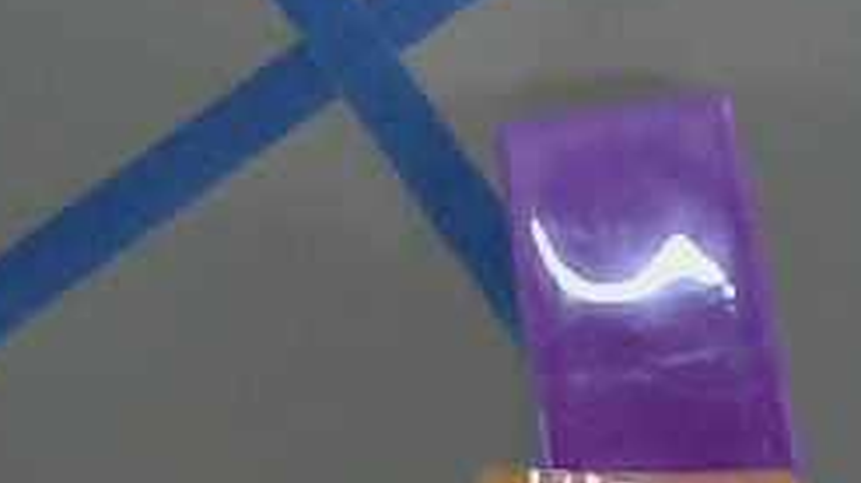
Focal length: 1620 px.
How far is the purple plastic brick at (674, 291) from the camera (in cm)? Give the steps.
True size ≈ 3.2 cm
Edge pixels: (522, 317), (763, 277)
Size in pixels = sqrt((763 - 522)^2 + (317 - 277)^2) = 244 px
Depth = focal length * true size / size in pixels = 1620 * 3.2 / 244 = 21.2 cm
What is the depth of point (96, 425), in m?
0.234
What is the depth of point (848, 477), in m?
0.229
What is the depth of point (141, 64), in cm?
23.5
